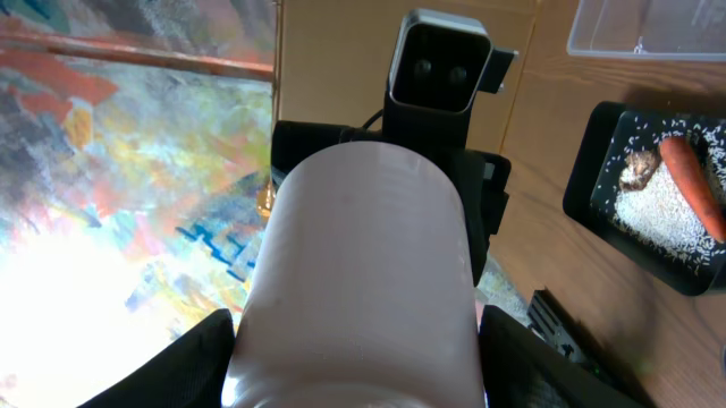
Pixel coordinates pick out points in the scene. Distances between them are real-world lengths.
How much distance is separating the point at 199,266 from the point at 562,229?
0.967m

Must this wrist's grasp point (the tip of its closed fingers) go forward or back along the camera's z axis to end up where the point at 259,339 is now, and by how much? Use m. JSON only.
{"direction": "back", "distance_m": 0.019}

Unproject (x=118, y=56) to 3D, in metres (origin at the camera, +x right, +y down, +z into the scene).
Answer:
(-0.581, -0.352, 0.878)

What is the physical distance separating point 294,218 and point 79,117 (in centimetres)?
110.5

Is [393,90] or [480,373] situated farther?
[393,90]

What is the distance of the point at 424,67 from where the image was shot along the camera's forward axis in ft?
0.577

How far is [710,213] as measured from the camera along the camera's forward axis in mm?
397

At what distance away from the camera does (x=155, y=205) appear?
1024 millimetres

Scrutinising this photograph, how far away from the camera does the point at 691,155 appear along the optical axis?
0.425 metres

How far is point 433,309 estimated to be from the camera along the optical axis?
0.079 m

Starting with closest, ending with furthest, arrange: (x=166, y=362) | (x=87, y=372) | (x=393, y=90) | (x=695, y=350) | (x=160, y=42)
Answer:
(x=166, y=362), (x=393, y=90), (x=695, y=350), (x=160, y=42), (x=87, y=372)

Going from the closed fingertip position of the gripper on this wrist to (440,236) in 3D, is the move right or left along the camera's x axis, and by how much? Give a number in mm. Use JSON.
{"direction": "right", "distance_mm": 22}

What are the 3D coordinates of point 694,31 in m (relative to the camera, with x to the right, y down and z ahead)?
(0.421, -0.215, 0.459)

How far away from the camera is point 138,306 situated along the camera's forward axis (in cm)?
114.8

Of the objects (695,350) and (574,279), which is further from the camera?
(574,279)

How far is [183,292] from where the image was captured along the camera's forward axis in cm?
113.4

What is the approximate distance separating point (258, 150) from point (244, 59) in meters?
0.226

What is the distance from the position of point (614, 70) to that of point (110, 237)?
1264mm

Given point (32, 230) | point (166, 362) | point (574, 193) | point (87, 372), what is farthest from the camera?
point (87, 372)

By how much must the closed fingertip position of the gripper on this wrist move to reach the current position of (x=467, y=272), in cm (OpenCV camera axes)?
(3.0, -1.6, 0.6)

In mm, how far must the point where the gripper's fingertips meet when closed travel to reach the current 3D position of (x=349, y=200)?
36

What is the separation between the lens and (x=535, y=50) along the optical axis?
84.0cm

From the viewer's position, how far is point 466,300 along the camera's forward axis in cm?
9.0

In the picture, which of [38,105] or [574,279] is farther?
[38,105]

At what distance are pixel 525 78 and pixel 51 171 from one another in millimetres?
1247

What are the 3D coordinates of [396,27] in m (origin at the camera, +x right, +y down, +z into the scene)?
(0.087, -0.412, 0.865)

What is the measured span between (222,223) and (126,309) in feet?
1.487
